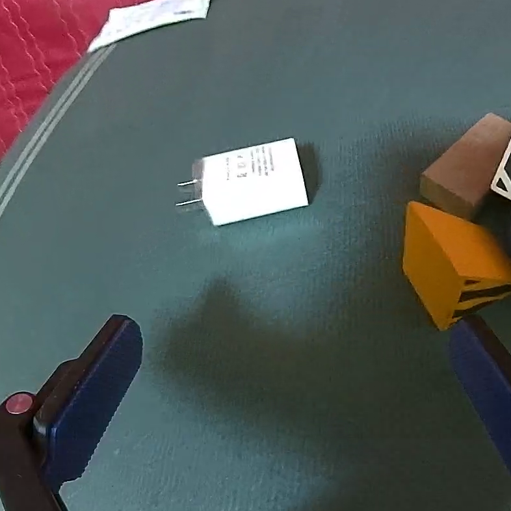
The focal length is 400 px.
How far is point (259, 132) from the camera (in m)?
0.22
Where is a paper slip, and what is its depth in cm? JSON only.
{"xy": [189, 3], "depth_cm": 41.1}
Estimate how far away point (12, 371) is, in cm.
14.2
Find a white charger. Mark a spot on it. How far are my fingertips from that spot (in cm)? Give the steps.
Where the fingertips would meet: pixel (298, 309), depth: about 13.1 cm
White charger: pixel (247, 183), depth: about 16.7 cm
Ahead = object depth - fingertip depth = 16.7 - 13.1 = 3.6 cm
Right of the fingertips: about -2.1 cm
Down from the fingertips: about -4.4 cm
Distance = sqrt(ahead^2 + right^2 + down^2) = sqrt(3.6^2 + (-2.1)^2 + (-4.4)^2) = 6.1 cm
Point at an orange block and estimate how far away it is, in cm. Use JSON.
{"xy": [456, 268], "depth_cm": 10.6}
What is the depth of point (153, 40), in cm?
36.8
